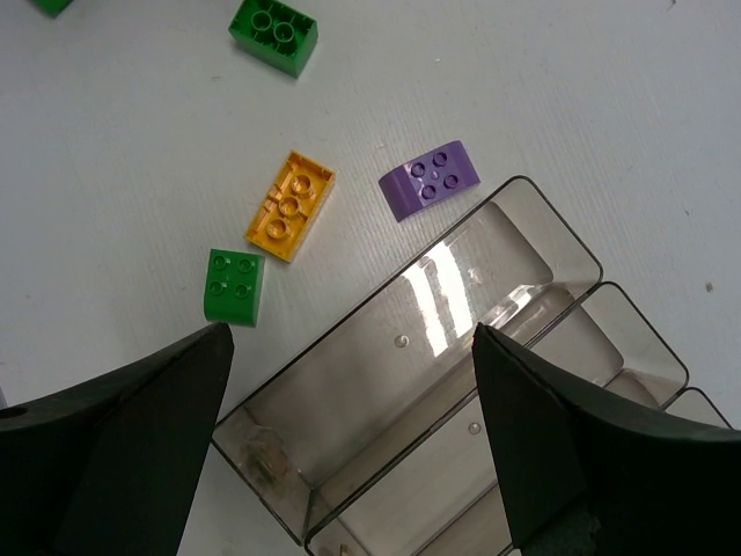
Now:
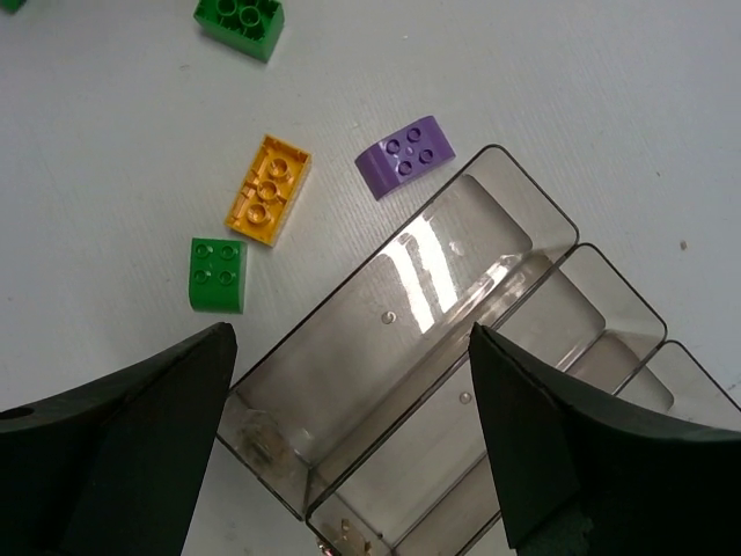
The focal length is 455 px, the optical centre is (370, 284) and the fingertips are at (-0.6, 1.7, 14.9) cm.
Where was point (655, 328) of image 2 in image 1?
[676, 372]
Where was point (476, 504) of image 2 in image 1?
[482, 535]
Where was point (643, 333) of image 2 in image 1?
[662, 376]
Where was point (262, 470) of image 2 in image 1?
[264, 490]
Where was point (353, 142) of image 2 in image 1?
[377, 162]
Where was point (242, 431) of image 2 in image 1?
[247, 448]
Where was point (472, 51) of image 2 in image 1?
[504, 78]
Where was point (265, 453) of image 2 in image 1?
[268, 472]
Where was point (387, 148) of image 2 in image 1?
[412, 171]
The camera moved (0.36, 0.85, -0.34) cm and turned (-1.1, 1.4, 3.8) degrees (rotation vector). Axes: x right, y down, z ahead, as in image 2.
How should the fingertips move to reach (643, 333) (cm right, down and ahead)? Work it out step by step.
Same point in image 1: (662, 376)
Lens distortion: small
Corrected for the turn = (662, 376) rotated by (1.1, -1.4, -3.8) degrees = (651, 347)
Parallax in y = 347 - 333 = 14 px
Pixels from centre = 347 - 284 = 63 px
Depth = (focal length * move down - pixels from centre * move ahead) / parallax = (455 * 0.85 - 63 * (-0.34)) / 14 = (386.75 - (-21.42)) / 14 = 408.17 / 14 = 29.2 cm
Right of the camera = (x - centre x) * depth / focal length = (643 - 370) * 29.2 / 455 = 17.5 cm
Down from the camera = (y - centre y) * depth / focal length = (333 - 284) * 29.2 / 455 = 3.1 cm
Offset = (right, down, depth) - fingertips = (17.5, 3.1, 29.2) - (-0.6, 1.7, 14.9) = (18.1, 1.4, 14.3) cm
If I closed now, would that point be between the fingertips? no
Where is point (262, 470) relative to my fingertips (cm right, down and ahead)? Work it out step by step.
Same point in image 1: (264, 490)
Lens distortion: small
Corrected for the turn = (264, 490) rotated by (1.1, -1.4, -3.8) degrees = (267, 488)
Parallax in y = 488 - 470 = 18 px
Pixels from centre = 488 - 284 = 204 px
Depth = (focal length * move down - pixels from centre * move ahead) / parallax = (455 * 0.85 - 204 * (-0.34)) / 18 = (386.75 - (-69.36)) / 18 = 456.11 / 18 = 25.3 cm
Right of the camera = (x - centre x) * depth / focal length = (262 - 370) * 25.3 / 455 = -6.0 cm
Down from the camera = (y - centre y) * depth / focal length = (470 - 284) * 25.3 / 455 = 10.3 cm
Offset = (right, down, depth) - fingertips = (-6.0, 10.3, 25.3) - (-0.6, 1.7, 14.9) = (-5.4, 8.6, 10.4) cm
If I closed now, would that point be between the fingertips? no
